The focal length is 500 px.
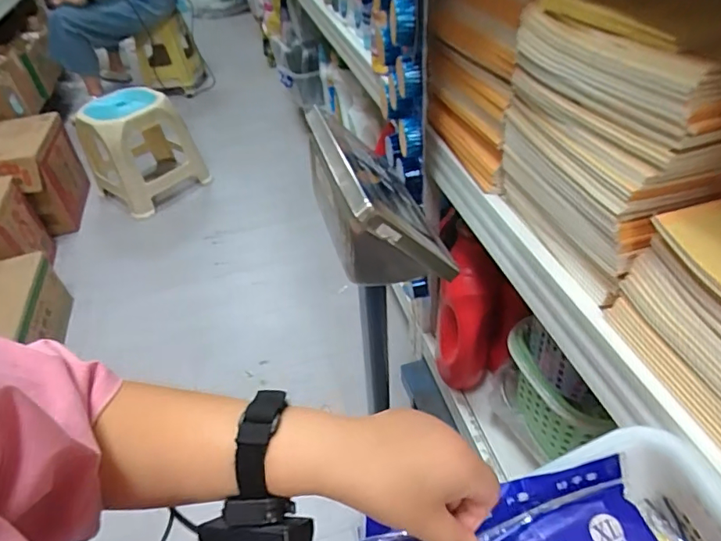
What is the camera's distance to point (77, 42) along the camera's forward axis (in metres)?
2.218

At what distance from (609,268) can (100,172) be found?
1.840 m

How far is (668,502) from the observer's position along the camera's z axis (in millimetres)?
366

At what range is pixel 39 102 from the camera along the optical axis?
2.006m

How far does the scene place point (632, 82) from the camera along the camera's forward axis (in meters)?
0.348

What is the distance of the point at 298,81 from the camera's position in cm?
207.2

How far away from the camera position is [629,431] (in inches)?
13.94

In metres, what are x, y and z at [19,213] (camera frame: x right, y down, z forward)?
(-1.013, -0.171, 1.474)

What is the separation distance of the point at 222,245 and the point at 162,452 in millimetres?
1397

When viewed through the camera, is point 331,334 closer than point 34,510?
No

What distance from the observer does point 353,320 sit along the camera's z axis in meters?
1.375

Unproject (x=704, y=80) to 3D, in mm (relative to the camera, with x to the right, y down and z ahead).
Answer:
(207, -115, 299)

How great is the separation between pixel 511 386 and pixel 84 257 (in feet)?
4.889

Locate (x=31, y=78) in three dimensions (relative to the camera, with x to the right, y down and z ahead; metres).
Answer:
(-1.389, -0.811, 2.097)

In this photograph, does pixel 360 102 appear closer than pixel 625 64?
No

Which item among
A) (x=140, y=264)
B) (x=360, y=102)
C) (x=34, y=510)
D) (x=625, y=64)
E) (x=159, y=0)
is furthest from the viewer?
(x=159, y=0)

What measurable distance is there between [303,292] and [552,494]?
113.8 centimetres

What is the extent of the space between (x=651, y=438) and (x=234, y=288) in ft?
4.258

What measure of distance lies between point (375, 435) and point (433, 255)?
225 millimetres

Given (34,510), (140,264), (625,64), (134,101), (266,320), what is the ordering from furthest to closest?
1. (134,101)
2. (140,264)
3. (266,320)
4. (625,64)
5. (34,510)

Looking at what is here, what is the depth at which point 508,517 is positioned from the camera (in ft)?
1.215

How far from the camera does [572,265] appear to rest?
1.530 feet

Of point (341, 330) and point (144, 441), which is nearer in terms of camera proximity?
point (144, 441)
